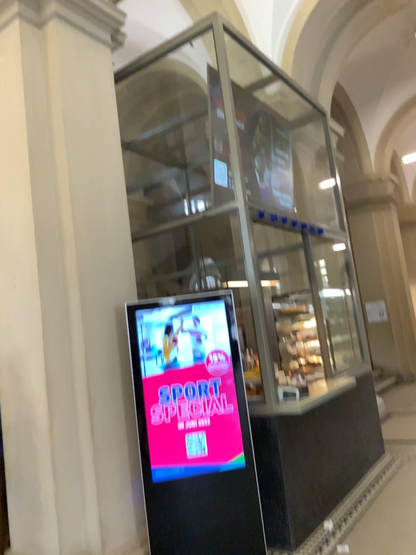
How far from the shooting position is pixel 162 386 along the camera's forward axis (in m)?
3.11

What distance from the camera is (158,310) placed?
3.19 metres

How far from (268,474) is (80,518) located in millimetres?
1254

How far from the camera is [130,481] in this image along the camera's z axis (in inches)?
121

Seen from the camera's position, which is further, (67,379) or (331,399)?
(331,399)

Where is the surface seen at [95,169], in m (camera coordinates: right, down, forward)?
(-0.83, -0.78, 3.43)

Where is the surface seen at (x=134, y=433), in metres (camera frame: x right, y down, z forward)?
(-0.50, 1.07, 3.17)

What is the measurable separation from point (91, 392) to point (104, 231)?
3.70ft

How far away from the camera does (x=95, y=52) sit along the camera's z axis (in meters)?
3.63

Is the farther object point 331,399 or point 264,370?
point 331,399

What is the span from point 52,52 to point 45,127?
583 millimetres

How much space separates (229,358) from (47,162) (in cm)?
186

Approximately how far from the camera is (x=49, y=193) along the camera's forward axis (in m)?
3.25

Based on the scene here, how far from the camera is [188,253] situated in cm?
436

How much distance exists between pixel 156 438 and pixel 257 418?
2.30 feet

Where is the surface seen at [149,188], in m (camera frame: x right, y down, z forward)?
(-0.57, -0.84, 4.47)

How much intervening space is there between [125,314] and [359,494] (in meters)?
2.58

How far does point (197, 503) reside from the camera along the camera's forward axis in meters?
3.00

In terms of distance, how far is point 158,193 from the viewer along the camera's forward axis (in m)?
4.45

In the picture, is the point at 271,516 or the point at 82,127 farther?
the point at 82,127

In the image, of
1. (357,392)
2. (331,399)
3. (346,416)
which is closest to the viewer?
(331,399)

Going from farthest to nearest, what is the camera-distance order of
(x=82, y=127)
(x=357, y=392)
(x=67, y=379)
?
(x=357, y=392), (x=82, y=127), (x=67, y=379)

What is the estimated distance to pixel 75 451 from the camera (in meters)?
3.02
